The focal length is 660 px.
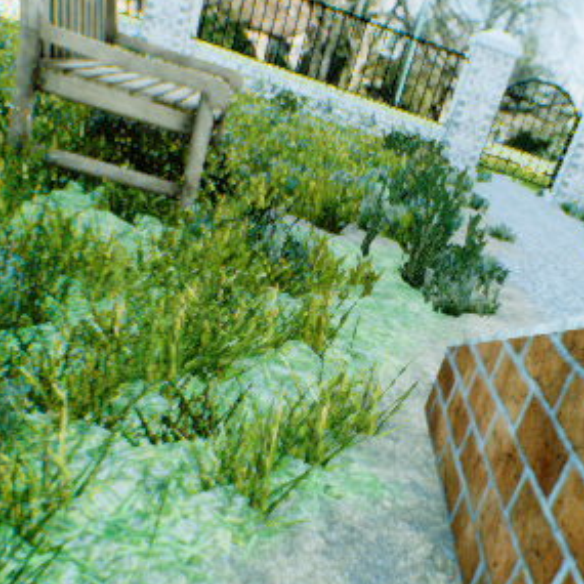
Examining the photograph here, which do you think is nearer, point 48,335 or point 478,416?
point 478,416

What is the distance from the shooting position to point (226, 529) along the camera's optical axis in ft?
4.62

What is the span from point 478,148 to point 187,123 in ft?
32.1

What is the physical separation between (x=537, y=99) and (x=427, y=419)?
6837 centimetres

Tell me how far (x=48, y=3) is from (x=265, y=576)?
3104 millimetres

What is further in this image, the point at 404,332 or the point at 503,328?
the point at 503,328

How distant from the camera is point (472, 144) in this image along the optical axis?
1212 centimetres

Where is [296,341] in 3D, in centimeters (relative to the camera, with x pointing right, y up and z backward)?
(3, -20, -250)

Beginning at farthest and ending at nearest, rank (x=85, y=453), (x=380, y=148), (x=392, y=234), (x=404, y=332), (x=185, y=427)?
1. (x=380, y=148)
2. (x=392, y=234)
3. (x=404, y=332)
4. (x=185, y=427)
5. (x=85, y=453)

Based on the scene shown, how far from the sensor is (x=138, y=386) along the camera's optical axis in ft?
6.21

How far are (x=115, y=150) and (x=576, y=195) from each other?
1047 cm

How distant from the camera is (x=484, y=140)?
12.1 m

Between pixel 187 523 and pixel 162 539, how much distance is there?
0.07 m

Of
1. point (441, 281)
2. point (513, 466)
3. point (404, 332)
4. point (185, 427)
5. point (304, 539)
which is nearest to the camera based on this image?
point (513, 466)

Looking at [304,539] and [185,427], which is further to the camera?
[185,427]

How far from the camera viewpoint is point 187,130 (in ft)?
11.1

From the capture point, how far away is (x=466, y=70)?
12.0m

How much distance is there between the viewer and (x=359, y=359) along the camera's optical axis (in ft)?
8.19

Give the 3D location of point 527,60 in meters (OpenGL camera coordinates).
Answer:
(22.87, 21.94, -62.40)

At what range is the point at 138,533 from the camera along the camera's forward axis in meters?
1.34

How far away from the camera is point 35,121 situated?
13.1 feet

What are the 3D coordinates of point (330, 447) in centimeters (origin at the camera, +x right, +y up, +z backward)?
(12, -45, -183)

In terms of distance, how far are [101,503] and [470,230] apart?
2.90 m
